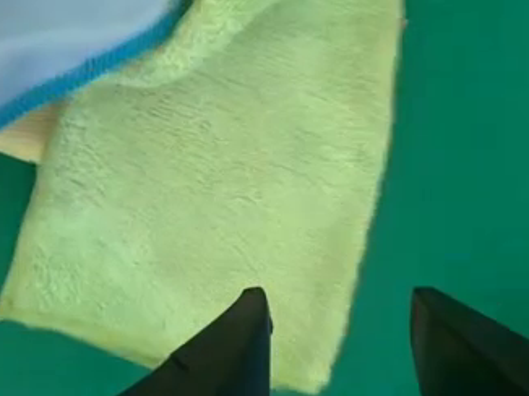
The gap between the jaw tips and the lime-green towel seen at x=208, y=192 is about 11.4 cm.
